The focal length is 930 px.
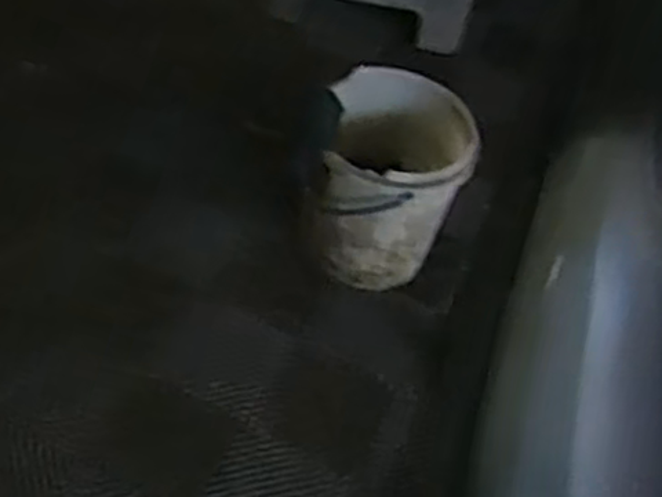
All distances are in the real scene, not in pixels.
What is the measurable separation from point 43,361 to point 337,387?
1.818ft

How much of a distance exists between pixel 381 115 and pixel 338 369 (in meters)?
0.477

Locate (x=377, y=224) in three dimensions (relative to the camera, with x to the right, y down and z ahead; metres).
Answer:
(0.078, -0.041, 1.578)

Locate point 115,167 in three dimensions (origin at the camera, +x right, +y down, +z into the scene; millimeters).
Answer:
(-472, -177, 2021)

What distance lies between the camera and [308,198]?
180.3 centimetres

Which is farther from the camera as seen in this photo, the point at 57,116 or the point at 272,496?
the point at 57,116

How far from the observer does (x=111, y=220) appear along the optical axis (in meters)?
2.024

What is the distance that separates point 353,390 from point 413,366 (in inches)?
4.59

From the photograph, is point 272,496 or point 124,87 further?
point 124,87

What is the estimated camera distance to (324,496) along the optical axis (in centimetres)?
147.3

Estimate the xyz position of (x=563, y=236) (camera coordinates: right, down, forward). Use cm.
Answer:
(13.6, -0.7, 55.1)

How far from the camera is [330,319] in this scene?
183.6 cm

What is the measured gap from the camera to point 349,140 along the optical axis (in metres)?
1.723

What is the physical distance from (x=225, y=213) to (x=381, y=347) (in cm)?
45.4

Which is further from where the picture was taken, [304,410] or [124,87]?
[124,87]

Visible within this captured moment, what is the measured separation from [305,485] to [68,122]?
1.017 meters

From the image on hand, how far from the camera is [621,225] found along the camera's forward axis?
1.750 ft

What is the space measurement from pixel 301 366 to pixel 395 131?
47.9 cm

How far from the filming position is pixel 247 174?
1.896m

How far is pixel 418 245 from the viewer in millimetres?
1657

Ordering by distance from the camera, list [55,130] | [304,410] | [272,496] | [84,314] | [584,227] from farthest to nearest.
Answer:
[55,130] > [84,314] > [304,410] > [272,496] > [584,227]

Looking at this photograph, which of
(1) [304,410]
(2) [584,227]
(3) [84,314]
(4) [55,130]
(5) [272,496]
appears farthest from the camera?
(4) [55,130]

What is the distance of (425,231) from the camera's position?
1616mm
